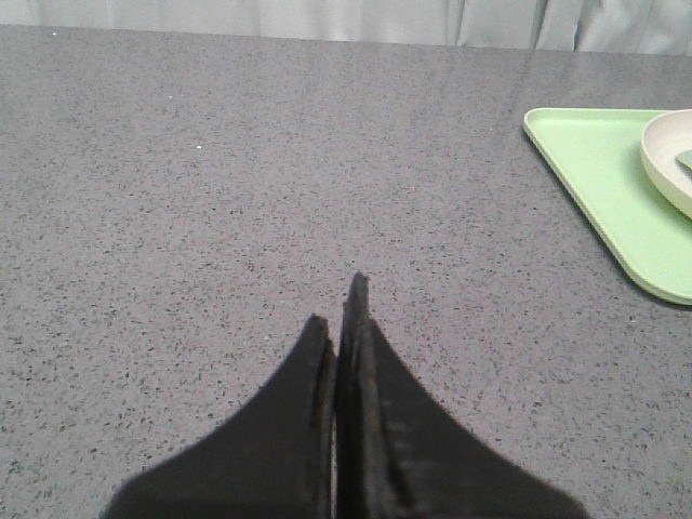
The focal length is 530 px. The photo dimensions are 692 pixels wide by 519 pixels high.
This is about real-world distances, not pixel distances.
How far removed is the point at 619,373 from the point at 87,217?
360 mm

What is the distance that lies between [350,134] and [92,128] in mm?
232

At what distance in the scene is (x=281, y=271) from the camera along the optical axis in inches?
13.82

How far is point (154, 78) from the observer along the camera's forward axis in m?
0.565

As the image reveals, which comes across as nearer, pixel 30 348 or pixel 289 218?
pixel 30 348

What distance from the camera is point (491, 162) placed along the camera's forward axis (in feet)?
1.572

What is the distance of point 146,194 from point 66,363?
15.7cm

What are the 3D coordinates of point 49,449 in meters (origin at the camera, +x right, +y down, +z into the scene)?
(-0.139, 0.100, 0.249)

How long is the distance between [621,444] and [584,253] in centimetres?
15.3

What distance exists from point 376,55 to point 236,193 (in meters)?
0.337

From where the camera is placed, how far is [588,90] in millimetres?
624

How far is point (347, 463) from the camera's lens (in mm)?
92

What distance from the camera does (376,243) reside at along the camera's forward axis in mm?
380

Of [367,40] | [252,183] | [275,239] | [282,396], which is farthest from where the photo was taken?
[367,40]

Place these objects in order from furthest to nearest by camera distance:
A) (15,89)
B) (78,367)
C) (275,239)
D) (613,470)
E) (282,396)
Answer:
(15,89), (275,239), (78,367), (613,470), (282,396)

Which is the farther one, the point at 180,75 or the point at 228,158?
the point at 180,75

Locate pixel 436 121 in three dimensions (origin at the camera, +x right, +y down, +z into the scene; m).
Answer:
(0.090, -0.114, 0.534)

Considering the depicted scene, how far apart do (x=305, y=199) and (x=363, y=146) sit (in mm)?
100

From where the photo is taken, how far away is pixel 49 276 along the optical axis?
0.334 meters

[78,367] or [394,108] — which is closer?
[78,367]

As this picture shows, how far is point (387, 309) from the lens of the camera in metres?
0.331

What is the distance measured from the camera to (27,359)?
0.285 m

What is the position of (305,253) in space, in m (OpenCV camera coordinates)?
(-0.029, 0.013, 0.367)
